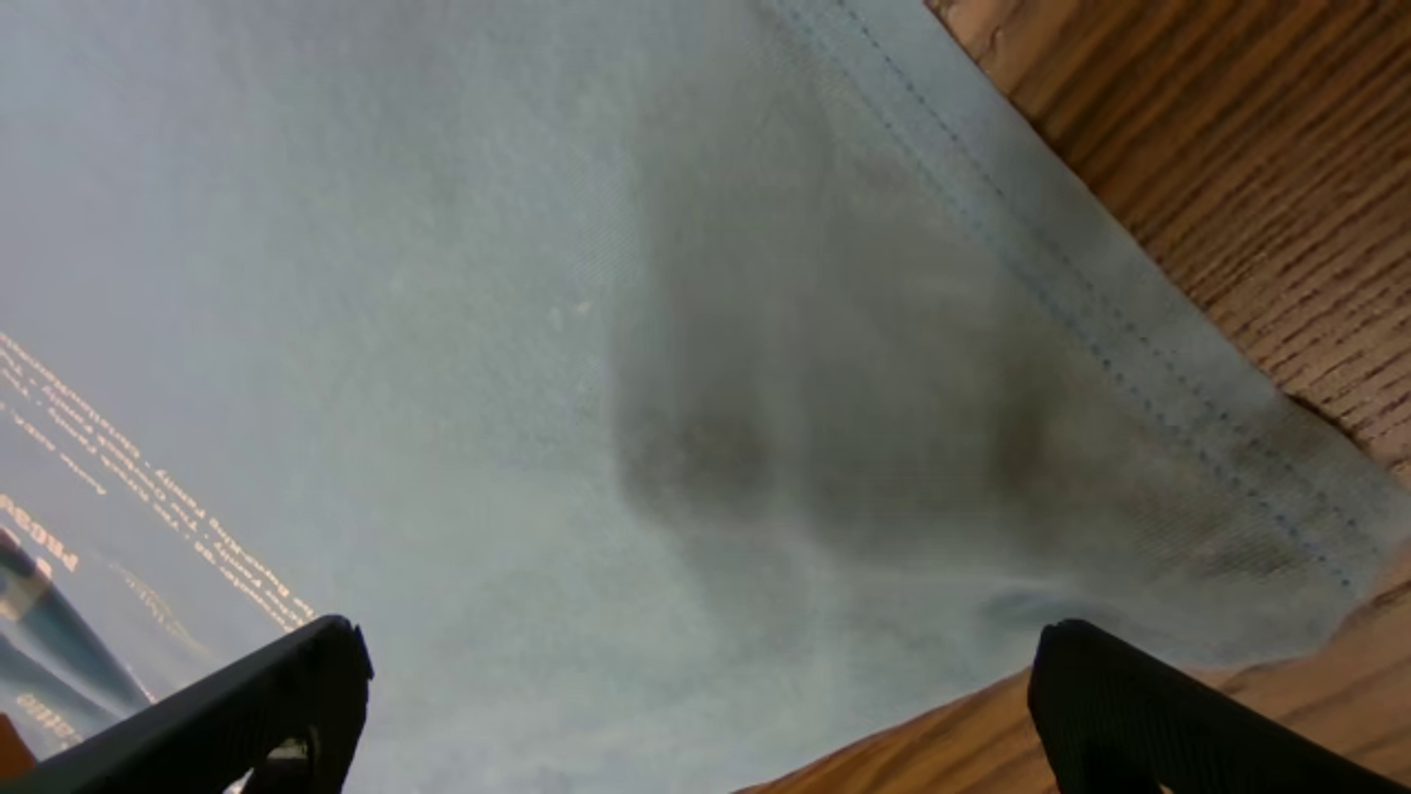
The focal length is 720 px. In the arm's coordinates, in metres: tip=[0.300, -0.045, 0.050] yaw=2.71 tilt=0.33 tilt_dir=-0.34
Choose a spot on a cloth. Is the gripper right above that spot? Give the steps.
Cloth: at (596, 340)
Where the gripper would land: (796, 443)
Gap right in the picture ~ -0.045 m
Gap up in the picture ~ 0.016 m
Picture right, in the arm's axes = (cos(yaw), sin(yaw)) = (cos(2.71), sin(2.71)) = (-0.908, 0.418)
Picture up, in the arm's axes = (-sin(yaw), cos(yaw)) = (-0.418, -0.908)
Move = gap right * picture right + gap up * picture up = -0.045 * (-0.908, 0.418) + 0.016 * (-0.418, -0.908) = (0.034, -0.033) m
Goal = tip + move = (0.300, -0.045) + (0.034, -0.033) = (0.334, -0.078) m
Distance to move = sqrt(0.034**2 + (-0.033)**2) = 0.047 m
Lined up (within 0.02 m)? 0.047 >= 0.02, so no
